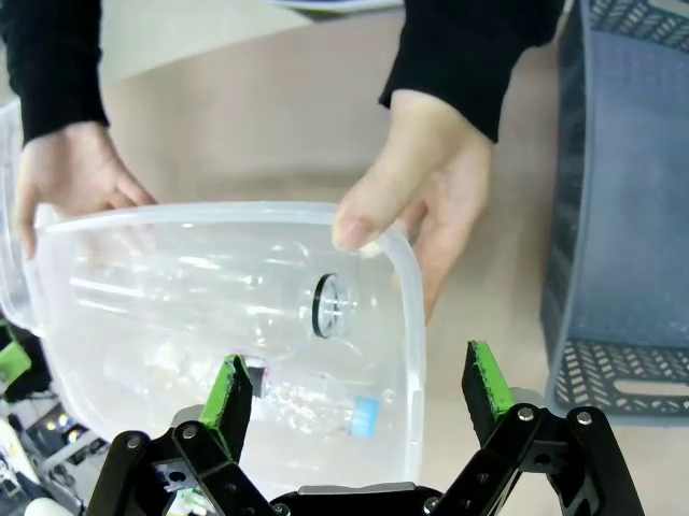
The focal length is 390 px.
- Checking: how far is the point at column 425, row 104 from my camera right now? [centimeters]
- 17.8 cm
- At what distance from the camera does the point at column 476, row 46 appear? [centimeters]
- 17.2 cm
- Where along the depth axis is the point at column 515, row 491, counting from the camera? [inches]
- 14.7 in
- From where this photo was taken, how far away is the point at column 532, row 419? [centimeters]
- 9.1 cm
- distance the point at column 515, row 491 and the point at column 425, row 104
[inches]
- 16.8 in
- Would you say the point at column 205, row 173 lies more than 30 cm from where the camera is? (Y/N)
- Y
